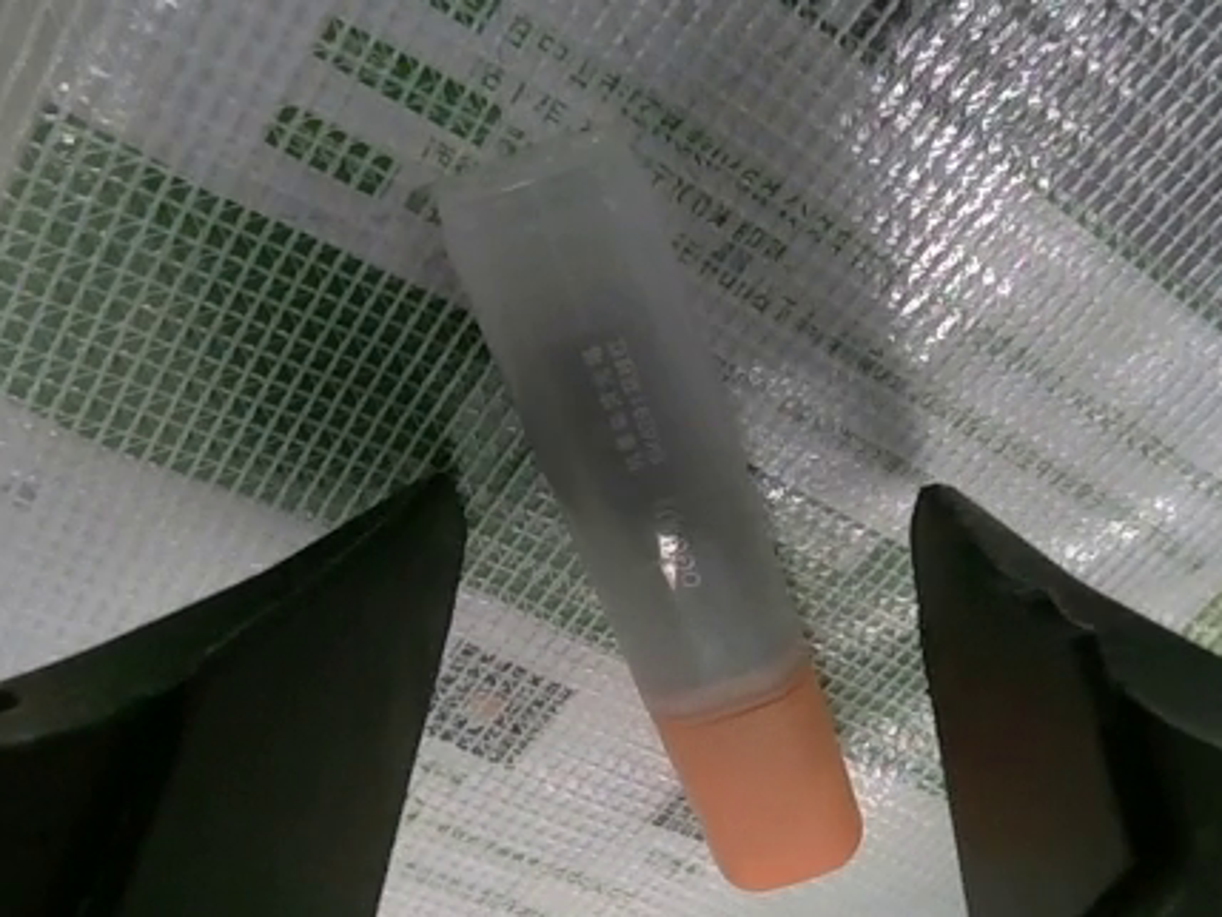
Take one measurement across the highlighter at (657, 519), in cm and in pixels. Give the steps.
Real size ≈ 2.4 cm
Endpoints: (576, 549), (753, 485)
Size in pixels = √((753 - 576)² + (549 - 485)²) = 188 px
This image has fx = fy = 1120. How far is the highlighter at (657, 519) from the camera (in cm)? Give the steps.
Depth = focal length · real size / size in pixels = 1120 · 2.4 / 188 = 14.3 cm
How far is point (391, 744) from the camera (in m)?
0.118
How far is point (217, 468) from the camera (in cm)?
14.2
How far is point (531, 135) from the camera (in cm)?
12.5
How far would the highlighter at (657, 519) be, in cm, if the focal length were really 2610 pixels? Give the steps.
Depth = focal length · real size / size in pixels = 2610 · 2.4 / 188 = 33.3 cm
